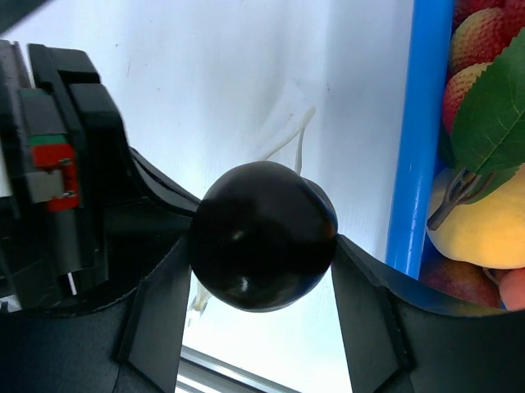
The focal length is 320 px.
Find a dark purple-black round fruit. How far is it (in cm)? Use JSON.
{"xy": [261, 239], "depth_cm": 11.9}
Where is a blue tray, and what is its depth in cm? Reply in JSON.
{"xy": [408, 246], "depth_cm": 17.2}
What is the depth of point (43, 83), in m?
0.088
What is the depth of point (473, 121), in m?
0.136
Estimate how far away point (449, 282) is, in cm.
23.3
